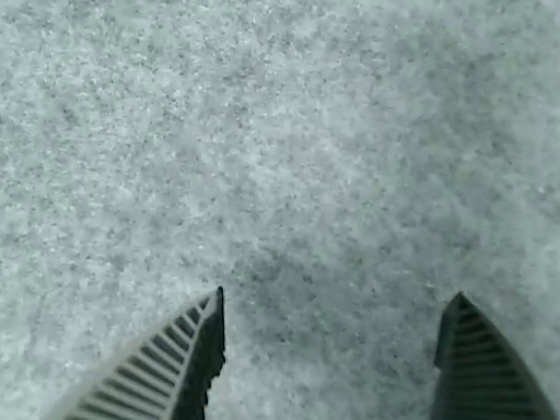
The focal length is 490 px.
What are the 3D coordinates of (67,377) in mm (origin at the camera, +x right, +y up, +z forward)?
(-62, -49, 142)

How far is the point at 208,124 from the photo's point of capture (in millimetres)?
151

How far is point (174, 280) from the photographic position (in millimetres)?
146

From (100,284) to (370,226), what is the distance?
3.25 inches

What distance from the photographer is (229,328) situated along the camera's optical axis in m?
0.145

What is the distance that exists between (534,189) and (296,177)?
0.236 ft

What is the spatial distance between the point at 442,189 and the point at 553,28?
0.063m

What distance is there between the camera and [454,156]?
0.504 ft

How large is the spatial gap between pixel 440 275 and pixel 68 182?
0.115m

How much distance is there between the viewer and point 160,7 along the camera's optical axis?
15.5cm

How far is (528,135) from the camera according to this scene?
0.511ft

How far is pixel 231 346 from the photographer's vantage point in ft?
0.474

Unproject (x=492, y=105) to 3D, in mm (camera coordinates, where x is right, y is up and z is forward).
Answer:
(65, 32, 156)

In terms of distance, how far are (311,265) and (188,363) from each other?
0.060 metres

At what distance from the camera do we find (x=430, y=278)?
0.490 feet

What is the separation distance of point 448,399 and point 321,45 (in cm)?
11.0

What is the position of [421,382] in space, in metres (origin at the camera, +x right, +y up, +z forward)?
(0.041, -0.050, 0.146)

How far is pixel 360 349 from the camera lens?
0.146m
